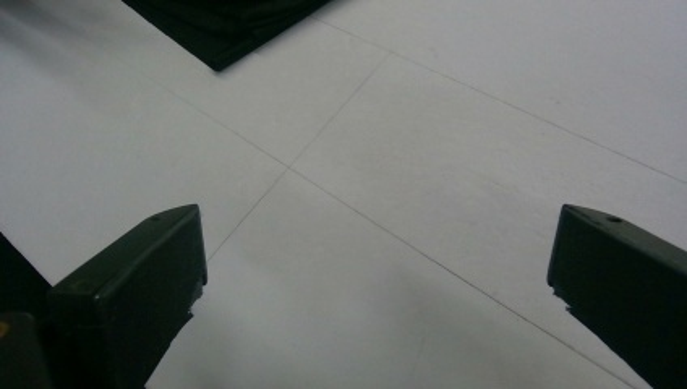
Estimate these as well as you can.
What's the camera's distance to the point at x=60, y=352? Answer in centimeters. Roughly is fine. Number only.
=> 5
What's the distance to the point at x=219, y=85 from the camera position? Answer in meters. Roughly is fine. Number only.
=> 0.20
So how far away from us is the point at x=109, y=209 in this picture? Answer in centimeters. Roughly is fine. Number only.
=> 17
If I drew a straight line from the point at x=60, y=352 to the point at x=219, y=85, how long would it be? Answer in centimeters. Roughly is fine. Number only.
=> 17
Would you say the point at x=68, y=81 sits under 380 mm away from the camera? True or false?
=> true
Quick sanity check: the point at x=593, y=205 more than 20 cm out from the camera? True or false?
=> false
